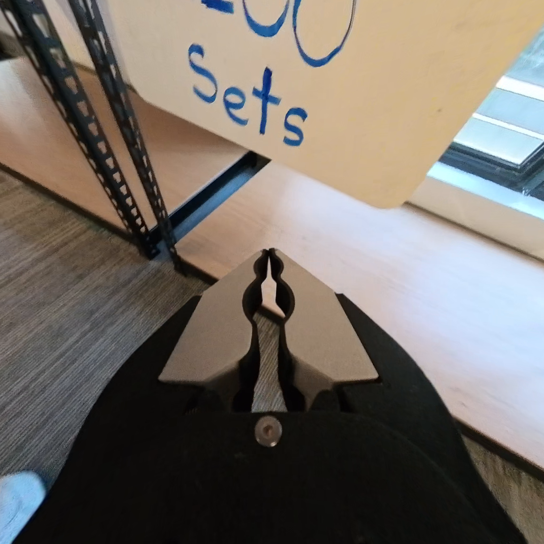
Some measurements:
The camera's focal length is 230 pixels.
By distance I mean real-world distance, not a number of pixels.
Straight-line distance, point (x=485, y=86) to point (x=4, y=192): 46 inches.
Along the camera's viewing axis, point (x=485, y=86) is 5 inches out.
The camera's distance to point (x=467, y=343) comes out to 21 inches.
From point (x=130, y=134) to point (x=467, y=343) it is 31 inches.
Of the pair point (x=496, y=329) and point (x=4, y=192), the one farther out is point (x=4, y=192).
